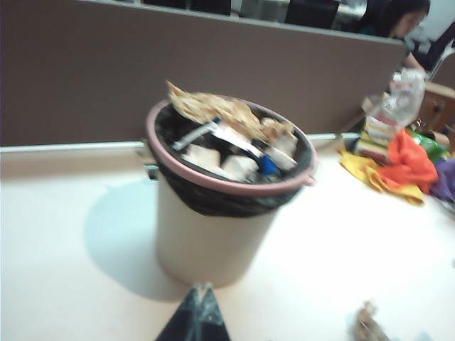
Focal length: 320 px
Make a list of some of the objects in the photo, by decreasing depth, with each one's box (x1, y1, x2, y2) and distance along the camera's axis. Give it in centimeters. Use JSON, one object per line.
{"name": "black office chair", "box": [285, 0, 339, 29], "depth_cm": 289.9}
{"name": "clear plastic bag", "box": [369, 69, 427, 130], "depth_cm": 100.0}
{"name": "green plastic package", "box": [409, 130, 449, 163], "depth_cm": 98.8}
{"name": "yellow cloth", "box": [341, 150, 424, 205], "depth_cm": 96.8}
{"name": "orange cloth", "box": [379, 129, 438, 194], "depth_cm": 94.0}
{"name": "crumpled brown paper", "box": [167, 82, 294, 143], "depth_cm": 50.6}
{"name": "white trash can", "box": [147, 100, 316, 287], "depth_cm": 48.7}

